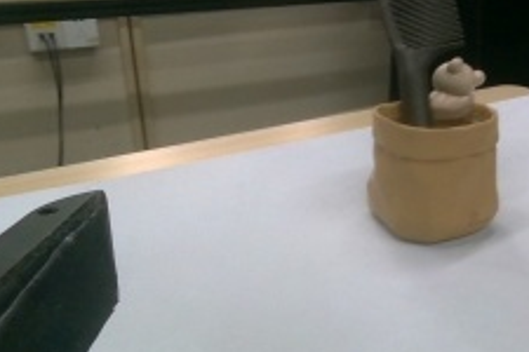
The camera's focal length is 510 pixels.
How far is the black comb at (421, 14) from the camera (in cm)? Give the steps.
True size ≈ 5.0 cm
Edge pixels: (385, 20), (457, 10)
Apparent size = √((457 − 385)² + (20 − 10)²) = 73 px
Depth = focal length × true size / apparent size = 510 × 5.0 / 73 = 34.9 cm
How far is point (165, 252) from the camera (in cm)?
31.4
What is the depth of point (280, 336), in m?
0.249
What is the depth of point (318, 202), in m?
0.373
